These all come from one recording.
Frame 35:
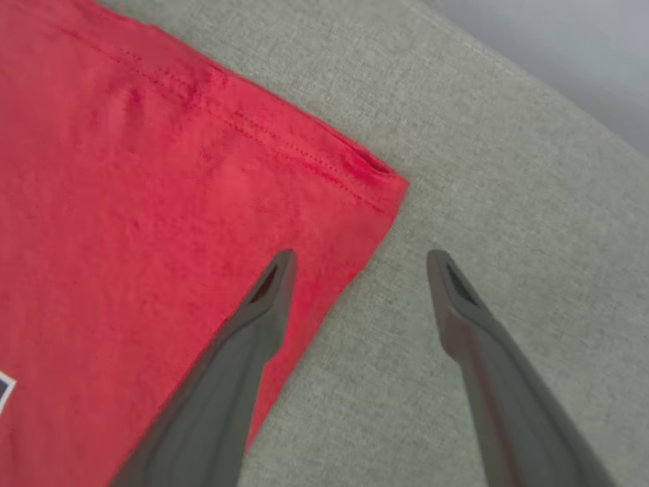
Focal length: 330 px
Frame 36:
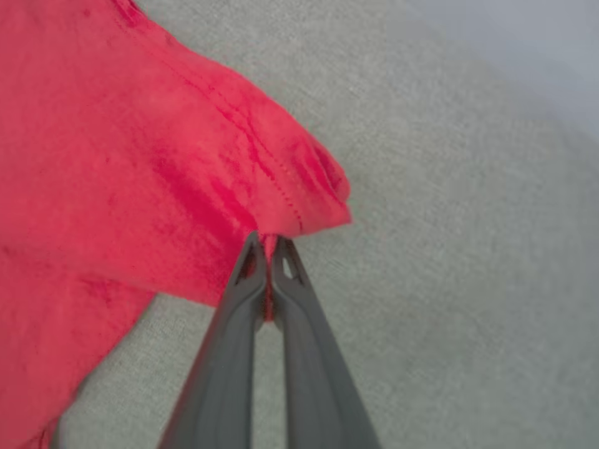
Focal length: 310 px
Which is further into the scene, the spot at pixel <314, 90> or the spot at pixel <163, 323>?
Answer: the spot at pixel <314, 90>
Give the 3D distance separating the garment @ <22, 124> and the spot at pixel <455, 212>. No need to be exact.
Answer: About 26 cm.
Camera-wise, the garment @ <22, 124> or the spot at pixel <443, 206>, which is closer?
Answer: Pretty sure it's the garment @ <22, 124>.
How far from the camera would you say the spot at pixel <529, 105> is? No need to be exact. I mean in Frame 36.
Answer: The camera is 23 cm from the spot at pixel <529, 105>.
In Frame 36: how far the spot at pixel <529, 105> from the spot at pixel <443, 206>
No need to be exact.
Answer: The distance is about 11 cm.
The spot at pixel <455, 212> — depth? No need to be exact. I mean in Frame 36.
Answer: It's 20 cm away.
